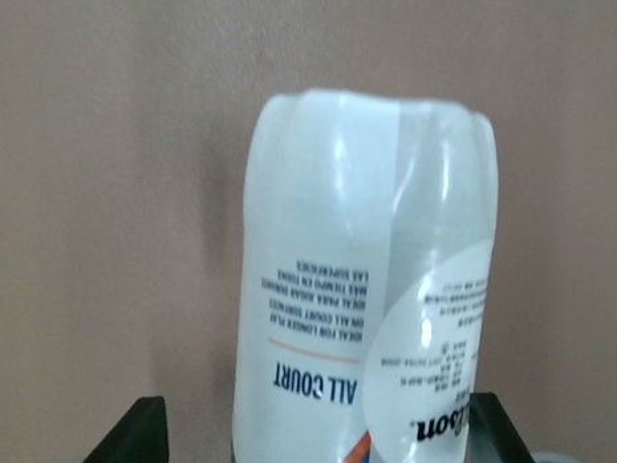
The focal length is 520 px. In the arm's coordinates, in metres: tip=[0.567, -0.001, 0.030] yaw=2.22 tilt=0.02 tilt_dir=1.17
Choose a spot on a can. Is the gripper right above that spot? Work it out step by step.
Can: pixel (362, 334)
Where the gripper would land: (318, 403)
Gap right in the picture ≈ 0.013 m
Gap up in the picture ≈ 0.035 m
Picture right, in the arm's axes = (cos(yaw), sin(yaw)) = (cos(2.22), sin(2.22)) = (-0.605, 0.797)
Picture up, in the arm's axes = (-sin(yaw), cos(yaw)) = (-0.797, -0.605)
Move = gap right * picture right + gap up * picture up = 0.013 * (-0.605, 0.797) + 0.035 * (-0.797, -0.605) = (-0.036, -0.011) m
Goal = tip + move = (0.567, -0.001) + (-0.036, -0.011) = (0.531, -0.012) m
Distance to move = sqrt((-0.036)^2 + (-0.011)^2) = 0.038 m
Lined up (within 0.02 m)? 0.038 >= 0.02, so no
